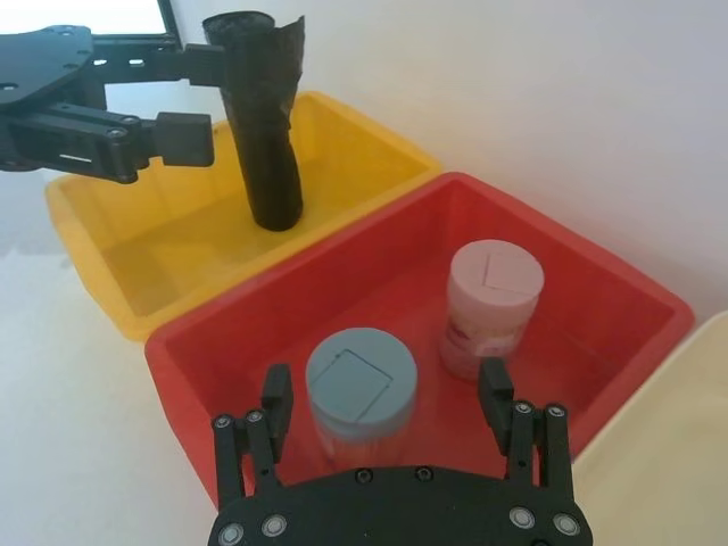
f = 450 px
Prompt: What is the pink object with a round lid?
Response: A small jar

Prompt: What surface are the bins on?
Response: A white surface

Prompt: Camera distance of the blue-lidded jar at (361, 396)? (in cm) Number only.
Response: 19.2

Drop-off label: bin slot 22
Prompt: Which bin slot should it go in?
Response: It should go in bin slot 22.

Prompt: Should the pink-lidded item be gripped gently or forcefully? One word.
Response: Gently

